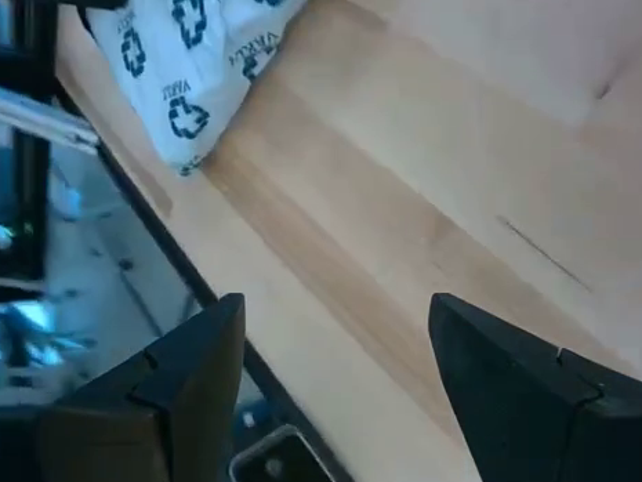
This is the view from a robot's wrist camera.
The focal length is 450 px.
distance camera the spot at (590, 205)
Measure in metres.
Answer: 0.137
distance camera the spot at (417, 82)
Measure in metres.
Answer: 0.170
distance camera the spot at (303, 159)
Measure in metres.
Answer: 0.217
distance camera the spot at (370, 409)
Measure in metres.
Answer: 0.212
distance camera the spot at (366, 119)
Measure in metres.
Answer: 0.188
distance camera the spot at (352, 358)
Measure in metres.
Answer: 0.215
